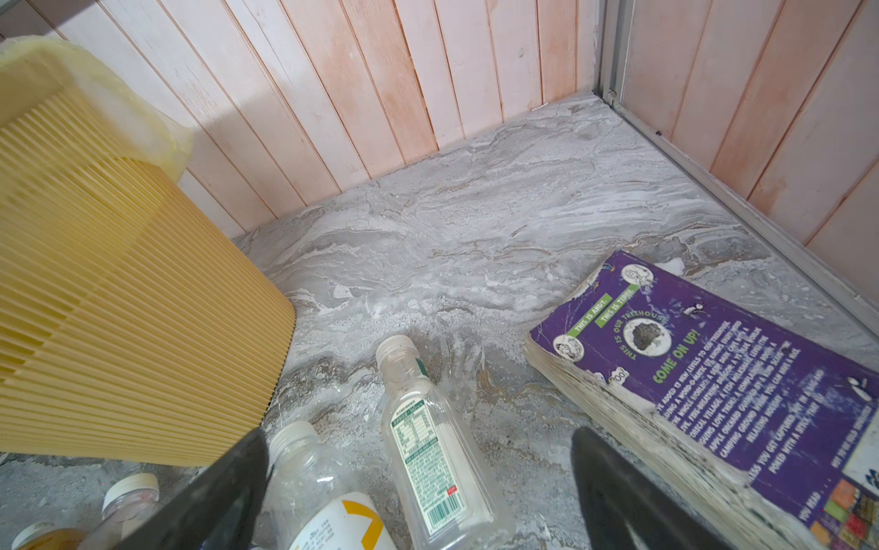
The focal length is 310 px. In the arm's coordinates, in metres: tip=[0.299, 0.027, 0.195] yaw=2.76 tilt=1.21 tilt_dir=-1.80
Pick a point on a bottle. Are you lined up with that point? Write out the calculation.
Bottle: at (456, 508)
Where the gripper would land if it went straight down: (492, 496)
Error right in the image ≈ -0.020 m
Error up in the image ≈ -0.006 m
Image right, in the arm's axes = (cos(yaw), sin(yaw)) = (cos(2.76), sin(2.76)) = (-0.928, 0.372)
Image up, in the arm's axes = (-sin(yaw), cos(yaw)) = (-0.372, -0.928)
Move = error right × image right + error up × image up = -0.020 × (-0.928, 0.372) + (-0.006) × (-0.372, -0.928) = (0.021, -0.002) m
New position = tip + move = (0.299, 0.027) + (0.021, -0.002) = (0.320, 0.025) m
Distance to move = √(0.021² + (-0.002)²) = 0.021 m
Lined up (within 0.02 m)? 0.021 ≥ 0.02, so no
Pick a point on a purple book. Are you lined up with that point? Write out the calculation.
Purple book: at (773, 402)
Where the gripper would land if it went straight down: (492, 496)
Error right in the image ≈ 0.173 m
Error up in the image ≈ 0.039 m
Image right, in the arm's axes = (cos(yaw), sin(yaw)) = (cos(2.76), sin(2.76)) = (-0.928, 0.372)
Image up, in the arm's axes = (-sin(yaw), cos(yaw)) = (-0.372, -0.928)
Move = error right × image right + error up × image up = 0.173 × (-0.928, 0.372) + 0.039 × (-0.372, -0.928) = (-0.175, 0.028) m
New position = tip + move = (0.299, 0.027) + (-0.175, 0.028) = (0.124, 0.055) m
Distance to move = √((-0.175)² + 0.028²) = 0.177 m
Lined up (within 0.02 m)? 0.177 ≥ 0.02, so no
